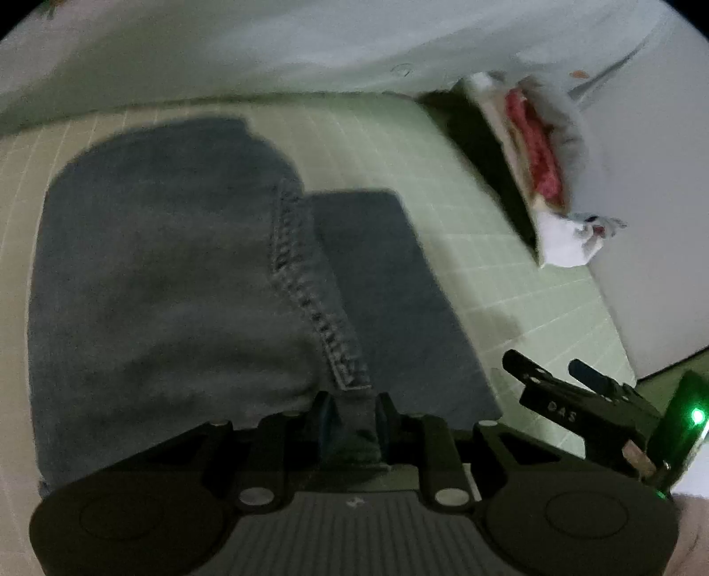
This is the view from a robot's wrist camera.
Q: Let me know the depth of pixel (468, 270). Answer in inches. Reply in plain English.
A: Relative to the camera, pixel (468, 270) sits at a depth of 14.9 in.
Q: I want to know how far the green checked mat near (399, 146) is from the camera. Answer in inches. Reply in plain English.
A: The range from the camera to the green checked mat near (399, 146) is 17.4 in.
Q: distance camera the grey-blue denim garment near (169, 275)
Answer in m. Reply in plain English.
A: Relative to the camera, the grey-blue denim garment near (169, 275) sits at a depth of 0.151 m.
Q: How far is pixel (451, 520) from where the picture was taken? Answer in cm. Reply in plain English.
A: Relative to the camera, pixel (451, 520) sits at a depth of 5.1 cm.
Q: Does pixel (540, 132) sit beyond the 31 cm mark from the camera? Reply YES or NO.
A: YES.
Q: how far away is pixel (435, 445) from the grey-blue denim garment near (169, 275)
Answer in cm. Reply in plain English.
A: The 3D distance between the grey-blue denim garment near (169, 275) and pixel (435, 445) comes to 14.8 cm.
